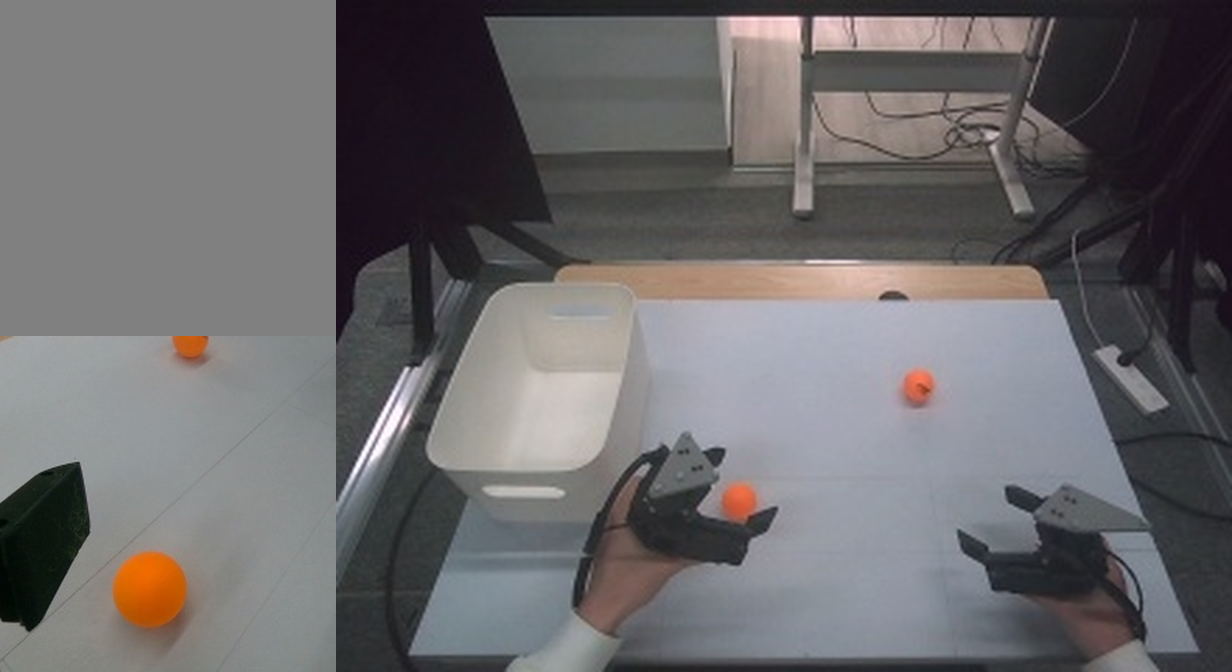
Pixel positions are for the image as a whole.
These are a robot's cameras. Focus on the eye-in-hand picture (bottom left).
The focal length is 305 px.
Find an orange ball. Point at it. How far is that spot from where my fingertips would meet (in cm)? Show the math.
Where the fingertips would meet: at (211, 490), depth ≈ 10.8 cm
Orange ball: at (150, 588), depth ≈ 15.1 cm
Forward = object depth - fingertip depth = 15.1 - 10.8 = 4.3 cm
Right of the fingertips ≈ -2.9 cm
Down from the fingertips ≈ 4.7 cm
Straight-line distance = √(forward² + right² + down²) = √(4.3² + (-2.9)² + 4.7²) = 7.0 cm
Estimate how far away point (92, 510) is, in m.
0.22
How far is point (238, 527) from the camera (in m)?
0.22
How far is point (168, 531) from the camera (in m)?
0.21
